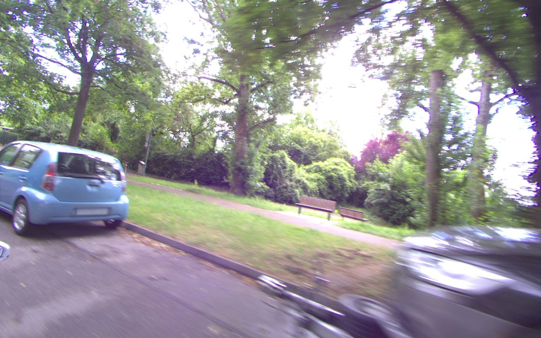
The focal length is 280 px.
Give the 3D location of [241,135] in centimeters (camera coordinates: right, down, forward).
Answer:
(-176, -230, 1623)

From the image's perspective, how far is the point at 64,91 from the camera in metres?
14.5

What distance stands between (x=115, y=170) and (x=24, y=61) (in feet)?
51.6

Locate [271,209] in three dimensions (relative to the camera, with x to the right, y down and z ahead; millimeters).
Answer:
(-8, 1403, 12391)

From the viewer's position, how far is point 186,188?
15258 millimetres

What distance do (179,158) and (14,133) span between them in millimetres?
21675

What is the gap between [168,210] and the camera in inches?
303

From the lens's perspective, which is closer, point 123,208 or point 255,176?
point 123,208

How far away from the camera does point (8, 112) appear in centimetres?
2051

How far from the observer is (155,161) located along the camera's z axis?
2428 cm

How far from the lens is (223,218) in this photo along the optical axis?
752 centimetres

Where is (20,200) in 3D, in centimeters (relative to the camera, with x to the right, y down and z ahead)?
(-418, 39, 463)

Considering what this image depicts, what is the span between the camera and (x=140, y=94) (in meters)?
15.8

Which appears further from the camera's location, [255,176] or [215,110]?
[215,110]

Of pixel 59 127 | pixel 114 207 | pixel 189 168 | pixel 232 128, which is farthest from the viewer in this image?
pixel 59 127

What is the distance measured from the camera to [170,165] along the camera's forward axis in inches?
940

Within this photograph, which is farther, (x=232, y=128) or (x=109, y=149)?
(x=109, y=149)

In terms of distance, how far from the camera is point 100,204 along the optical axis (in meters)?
5.09

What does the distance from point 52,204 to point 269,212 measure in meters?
7.81

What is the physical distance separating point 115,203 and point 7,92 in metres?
16.7

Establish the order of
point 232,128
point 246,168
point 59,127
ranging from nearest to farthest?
point 246,168 < point 232,128 < point 59,127

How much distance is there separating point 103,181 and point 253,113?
12.2 metres

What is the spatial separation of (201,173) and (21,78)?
12361mm
